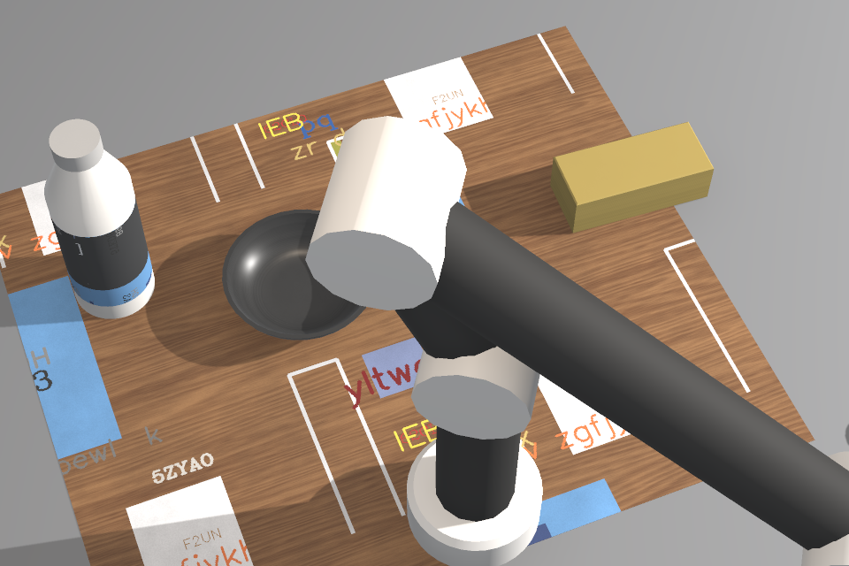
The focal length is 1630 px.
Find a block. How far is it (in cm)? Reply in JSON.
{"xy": [631, 177], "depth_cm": 110.2}
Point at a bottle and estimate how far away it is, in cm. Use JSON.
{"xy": [97, 223], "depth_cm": 99.0}
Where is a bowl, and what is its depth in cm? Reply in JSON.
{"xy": [282, 280], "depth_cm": 108.9}
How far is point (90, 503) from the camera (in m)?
1.000
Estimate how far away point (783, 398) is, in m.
1.044
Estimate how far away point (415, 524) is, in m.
0.969
